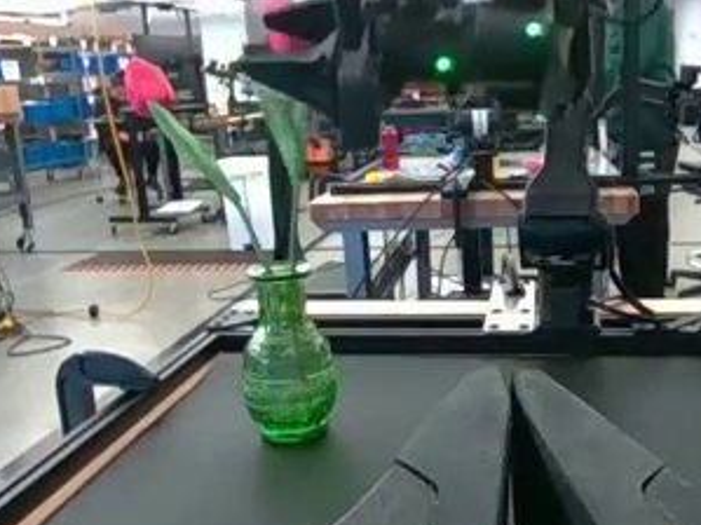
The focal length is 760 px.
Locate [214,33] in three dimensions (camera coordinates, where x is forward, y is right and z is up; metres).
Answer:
(5.364, -0.906, 1.559)

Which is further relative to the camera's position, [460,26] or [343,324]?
[343,324]

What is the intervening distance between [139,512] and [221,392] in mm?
203

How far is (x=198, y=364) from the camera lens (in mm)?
804

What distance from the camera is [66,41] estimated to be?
5564 millimetres

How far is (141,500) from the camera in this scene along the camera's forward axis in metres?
0.557

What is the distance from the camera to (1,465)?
9.396 ft

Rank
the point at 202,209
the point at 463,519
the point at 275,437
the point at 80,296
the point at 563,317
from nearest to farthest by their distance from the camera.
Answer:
the point at 463,519
the point at 275,437
the point at 563,317
the point at 80,296
the point at 202,209

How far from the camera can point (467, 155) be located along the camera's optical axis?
1983 millimetres

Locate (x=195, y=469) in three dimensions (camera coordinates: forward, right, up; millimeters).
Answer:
(591, -115, -158)

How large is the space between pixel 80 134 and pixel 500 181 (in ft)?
15.357

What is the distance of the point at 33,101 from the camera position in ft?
18.380

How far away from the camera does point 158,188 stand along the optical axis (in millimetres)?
6294

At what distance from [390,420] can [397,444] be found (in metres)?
0.046

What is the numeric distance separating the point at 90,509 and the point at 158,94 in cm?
31.5

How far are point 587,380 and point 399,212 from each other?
49.25 inches

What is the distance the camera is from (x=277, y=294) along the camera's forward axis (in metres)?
0.602

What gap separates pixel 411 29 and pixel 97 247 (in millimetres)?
5870

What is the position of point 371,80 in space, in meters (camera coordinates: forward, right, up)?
(0.491, 0.015, 0.116)

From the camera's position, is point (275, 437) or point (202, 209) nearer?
point (275, 437)

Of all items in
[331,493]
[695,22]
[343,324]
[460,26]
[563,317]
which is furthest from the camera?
[695,22]

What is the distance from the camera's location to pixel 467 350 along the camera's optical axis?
0.778 metres
